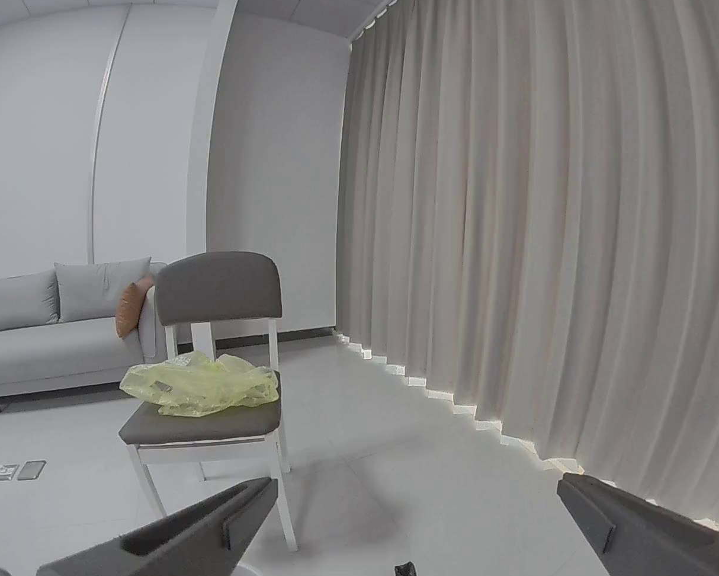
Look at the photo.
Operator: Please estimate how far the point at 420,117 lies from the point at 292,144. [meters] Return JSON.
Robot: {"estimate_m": 1.31}
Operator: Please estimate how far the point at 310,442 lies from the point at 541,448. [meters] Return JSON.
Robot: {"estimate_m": 0.99}
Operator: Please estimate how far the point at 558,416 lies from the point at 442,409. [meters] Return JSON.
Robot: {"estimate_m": 0.68}
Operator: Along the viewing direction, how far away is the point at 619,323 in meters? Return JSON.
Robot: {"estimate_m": 0.79}
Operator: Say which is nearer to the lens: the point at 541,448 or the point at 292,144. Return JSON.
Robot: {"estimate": "point at 541,448"}
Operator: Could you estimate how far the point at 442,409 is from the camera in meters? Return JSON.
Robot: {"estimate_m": 1.53}
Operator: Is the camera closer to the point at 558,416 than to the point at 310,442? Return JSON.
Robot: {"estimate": true}
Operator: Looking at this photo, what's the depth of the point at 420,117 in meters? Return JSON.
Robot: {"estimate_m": 1.72}
